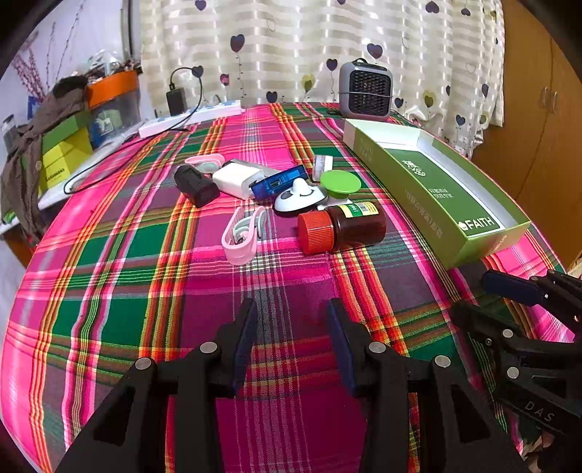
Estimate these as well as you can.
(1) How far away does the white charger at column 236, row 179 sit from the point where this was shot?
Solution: 19.1cm
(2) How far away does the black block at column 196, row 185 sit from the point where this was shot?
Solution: 18.9cm
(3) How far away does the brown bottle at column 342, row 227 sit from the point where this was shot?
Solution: 13.6cm
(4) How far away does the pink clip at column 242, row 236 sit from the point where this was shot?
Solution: 15.0cm
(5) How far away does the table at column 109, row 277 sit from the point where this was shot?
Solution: 13.9cm
